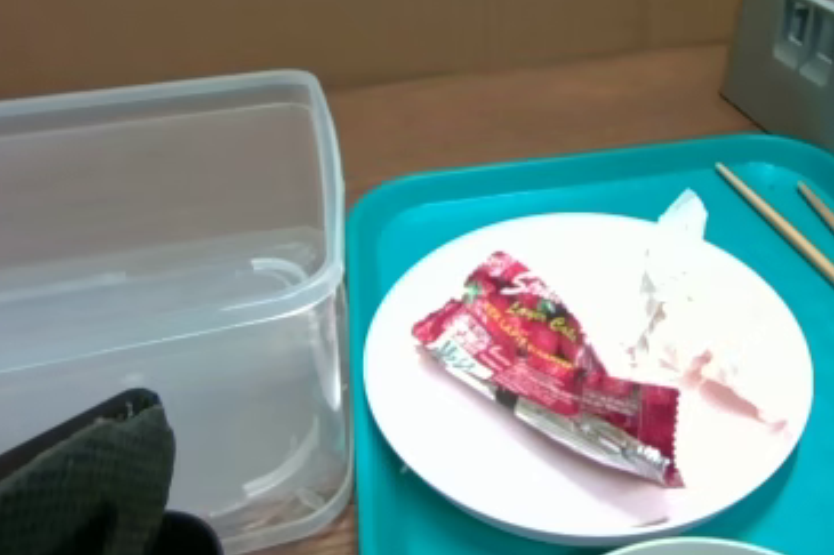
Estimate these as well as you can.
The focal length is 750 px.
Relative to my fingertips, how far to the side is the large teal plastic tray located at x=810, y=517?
Best guess: 0.101 metres right.
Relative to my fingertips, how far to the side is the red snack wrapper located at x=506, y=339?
Best guess: 0.010 metres left.
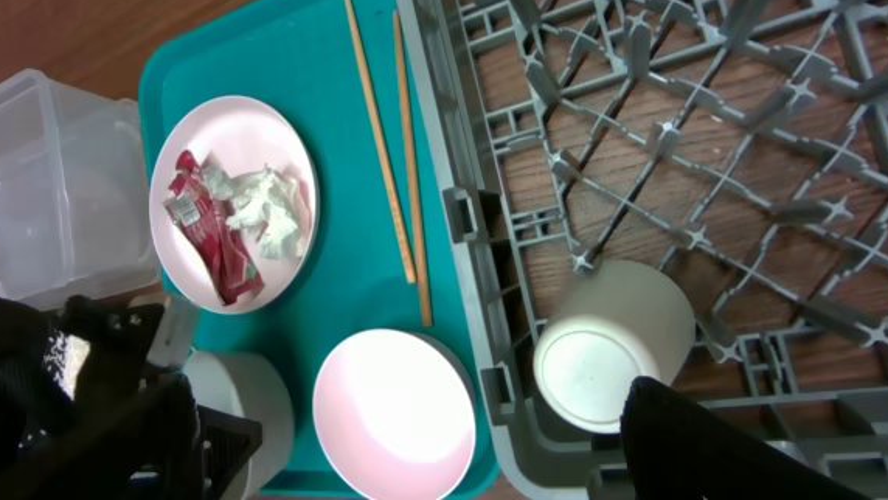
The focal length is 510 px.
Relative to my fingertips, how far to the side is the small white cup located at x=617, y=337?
Best guess: 0.091 metres right.
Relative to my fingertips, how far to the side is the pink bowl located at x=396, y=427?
Best guess: 0.009 metres left.
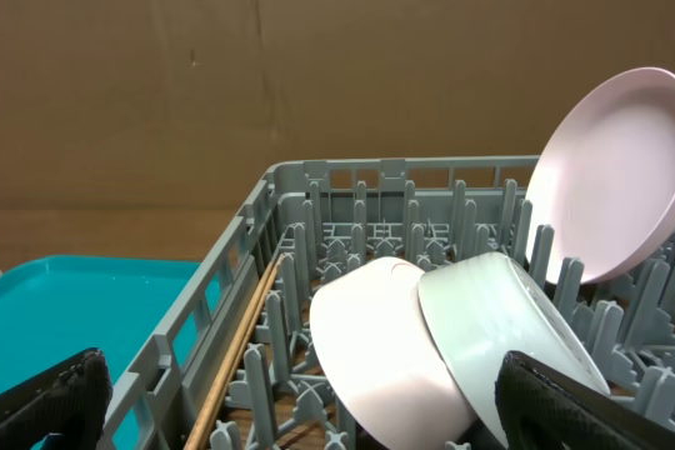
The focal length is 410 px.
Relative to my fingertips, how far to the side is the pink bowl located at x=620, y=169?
Best guess: 0.258 metres right.
